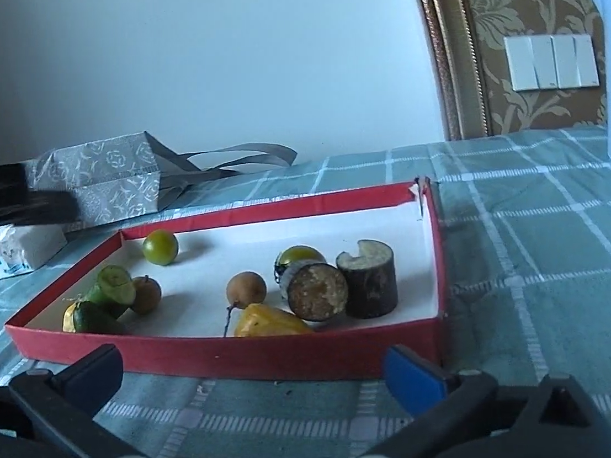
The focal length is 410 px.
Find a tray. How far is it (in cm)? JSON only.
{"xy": [180, 339], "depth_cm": 21.3}
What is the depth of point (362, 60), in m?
0.673
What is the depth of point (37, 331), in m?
0.264
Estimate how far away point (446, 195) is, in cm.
36.8
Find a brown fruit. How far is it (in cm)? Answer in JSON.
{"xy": [149, 293], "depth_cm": 30.7}
